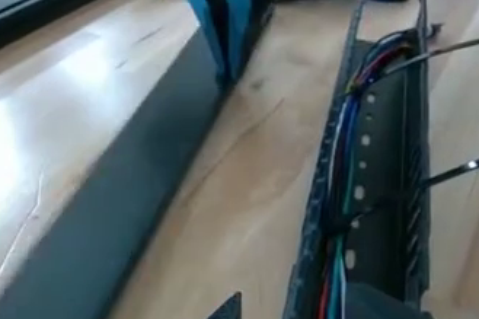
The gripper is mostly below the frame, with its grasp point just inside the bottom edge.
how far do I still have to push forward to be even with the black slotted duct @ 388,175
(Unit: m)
~0.172 m.

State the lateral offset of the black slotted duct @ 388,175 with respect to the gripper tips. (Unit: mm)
Right 69 mm.

